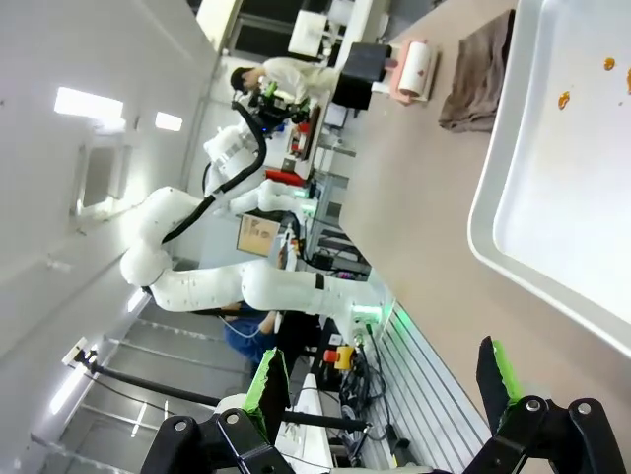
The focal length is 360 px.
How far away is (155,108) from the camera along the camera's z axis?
3.43 metres

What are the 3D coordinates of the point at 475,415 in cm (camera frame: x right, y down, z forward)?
(25.7, 25.9, 47.6)

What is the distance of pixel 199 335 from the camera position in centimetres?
432.8

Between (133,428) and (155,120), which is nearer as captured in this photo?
(133,428)

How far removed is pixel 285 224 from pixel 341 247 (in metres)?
0.76

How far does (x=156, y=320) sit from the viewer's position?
4.32 metres

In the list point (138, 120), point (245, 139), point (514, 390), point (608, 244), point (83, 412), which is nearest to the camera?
point (514, 390)

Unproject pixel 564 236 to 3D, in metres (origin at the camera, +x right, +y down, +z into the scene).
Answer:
(0.218, -0.010, 0.256)

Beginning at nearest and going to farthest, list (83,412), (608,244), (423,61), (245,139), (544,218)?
(608,244) < (544,218) < (423,61) < (245,139) < (83,412)

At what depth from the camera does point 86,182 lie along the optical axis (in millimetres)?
2450

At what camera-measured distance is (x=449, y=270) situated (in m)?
0.44

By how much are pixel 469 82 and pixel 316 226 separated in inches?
77.70

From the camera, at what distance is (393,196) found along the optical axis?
2.260ft

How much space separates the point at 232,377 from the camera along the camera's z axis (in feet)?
12.44

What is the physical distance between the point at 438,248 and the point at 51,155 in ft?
7.96

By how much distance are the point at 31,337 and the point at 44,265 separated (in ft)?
1.72

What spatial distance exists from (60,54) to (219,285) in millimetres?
1980

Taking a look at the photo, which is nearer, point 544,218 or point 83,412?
point 544,218

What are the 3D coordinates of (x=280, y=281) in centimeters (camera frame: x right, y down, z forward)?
(-7.3, 8.5, 88.8)

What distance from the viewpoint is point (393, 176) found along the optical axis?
2.344 ft

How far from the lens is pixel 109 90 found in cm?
240.0

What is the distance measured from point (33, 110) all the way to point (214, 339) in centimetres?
344.7
